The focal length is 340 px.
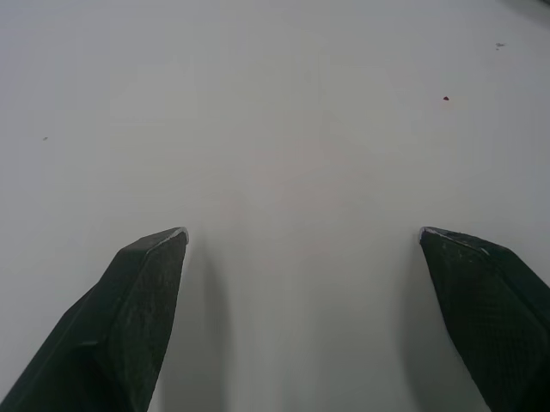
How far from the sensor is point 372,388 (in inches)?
3.43

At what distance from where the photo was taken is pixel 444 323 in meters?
0.090

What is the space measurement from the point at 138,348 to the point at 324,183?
0.074 m

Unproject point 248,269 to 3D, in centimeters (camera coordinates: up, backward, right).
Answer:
(-2.0, -10.5, -0.9)

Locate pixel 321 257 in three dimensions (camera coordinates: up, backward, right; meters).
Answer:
(-0.016, -0.104, 0.014)

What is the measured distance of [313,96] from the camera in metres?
0.132

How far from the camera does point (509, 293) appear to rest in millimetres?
64

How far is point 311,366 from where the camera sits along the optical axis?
0.299 ft

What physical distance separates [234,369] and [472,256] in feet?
0.221

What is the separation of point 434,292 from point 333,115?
7.0 cm

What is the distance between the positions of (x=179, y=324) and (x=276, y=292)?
30 millimetres

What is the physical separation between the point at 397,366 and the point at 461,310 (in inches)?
0.93

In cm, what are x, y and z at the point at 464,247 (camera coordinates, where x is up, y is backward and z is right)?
(-1.0, -7.8, 4.3)

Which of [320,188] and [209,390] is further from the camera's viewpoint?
[320,188]

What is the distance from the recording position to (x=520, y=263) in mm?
69

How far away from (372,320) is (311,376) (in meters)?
0.023

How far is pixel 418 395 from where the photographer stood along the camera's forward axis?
0.085 m

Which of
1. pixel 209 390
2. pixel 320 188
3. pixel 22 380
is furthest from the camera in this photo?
pixel 320 188

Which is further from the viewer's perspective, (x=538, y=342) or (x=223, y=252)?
(x=223, y=252)

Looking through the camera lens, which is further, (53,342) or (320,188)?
(320,188)

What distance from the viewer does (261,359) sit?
93 millimetres

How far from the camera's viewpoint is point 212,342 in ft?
0.316

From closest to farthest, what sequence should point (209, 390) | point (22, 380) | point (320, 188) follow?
point (22, 380), point (209, 390), point (320, 188)
